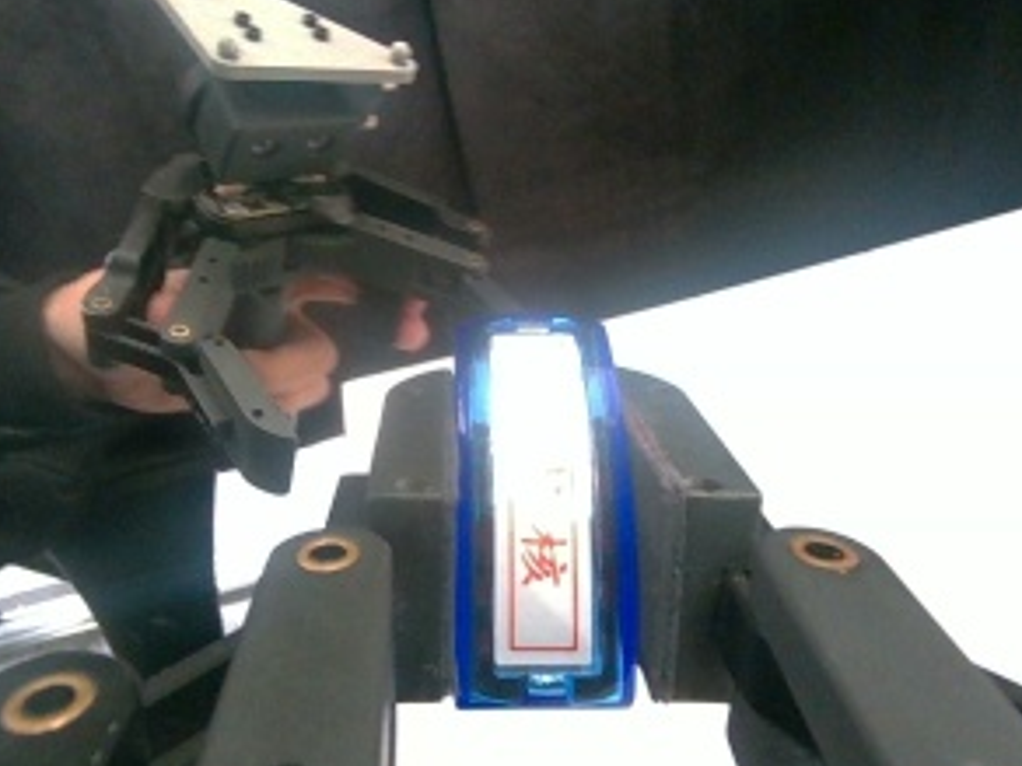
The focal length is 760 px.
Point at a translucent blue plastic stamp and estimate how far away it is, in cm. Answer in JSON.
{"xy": [547, 568], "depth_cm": 8.3}
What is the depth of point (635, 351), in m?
0.475
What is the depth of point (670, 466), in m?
0.078
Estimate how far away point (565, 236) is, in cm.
122.2
